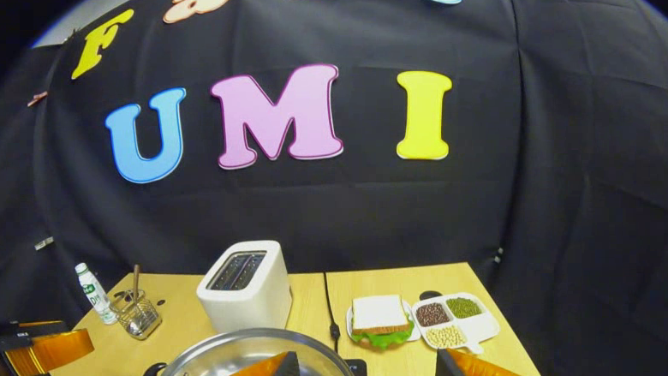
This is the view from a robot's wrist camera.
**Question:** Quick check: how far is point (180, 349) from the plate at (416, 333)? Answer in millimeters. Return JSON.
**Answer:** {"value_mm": 516}

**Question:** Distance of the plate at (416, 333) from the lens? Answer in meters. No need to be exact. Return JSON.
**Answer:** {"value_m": 0.42}

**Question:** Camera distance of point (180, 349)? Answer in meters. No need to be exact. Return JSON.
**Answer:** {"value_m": 0.44}

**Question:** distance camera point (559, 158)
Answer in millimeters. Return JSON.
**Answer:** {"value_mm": 659}

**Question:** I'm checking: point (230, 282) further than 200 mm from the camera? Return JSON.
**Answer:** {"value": true}

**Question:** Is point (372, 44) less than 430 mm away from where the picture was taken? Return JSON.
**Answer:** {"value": false}

